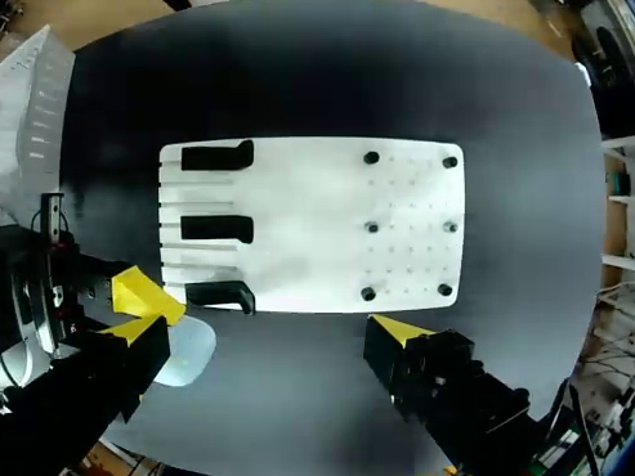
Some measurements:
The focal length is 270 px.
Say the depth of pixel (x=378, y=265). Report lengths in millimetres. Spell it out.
Two hundred forty-five millimetres
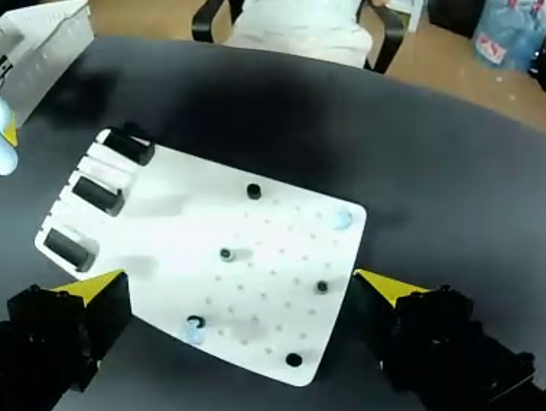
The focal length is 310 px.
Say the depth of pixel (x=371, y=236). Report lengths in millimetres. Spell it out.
Two hundred fifty-eight millimetres
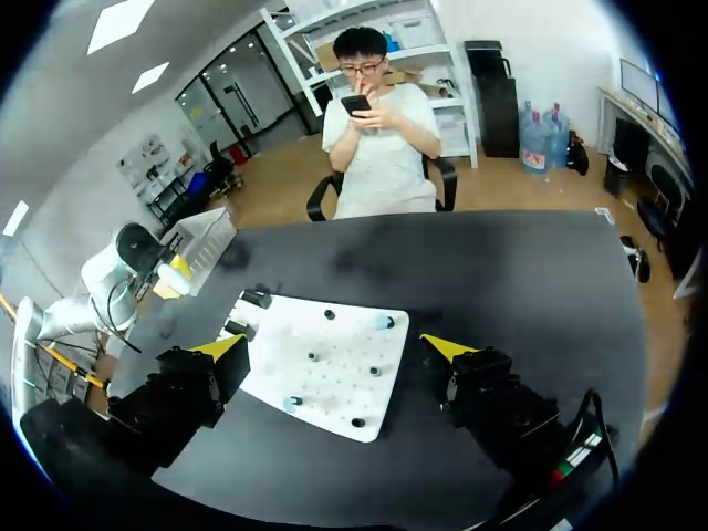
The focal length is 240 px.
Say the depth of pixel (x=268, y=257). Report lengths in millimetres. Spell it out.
Four hundred fifty-eight millimetres
